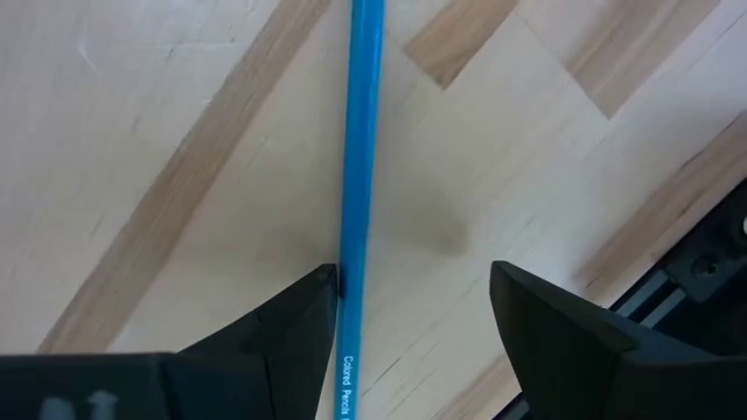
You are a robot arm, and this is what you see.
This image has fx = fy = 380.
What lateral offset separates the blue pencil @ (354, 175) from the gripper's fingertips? Left: 16 mm
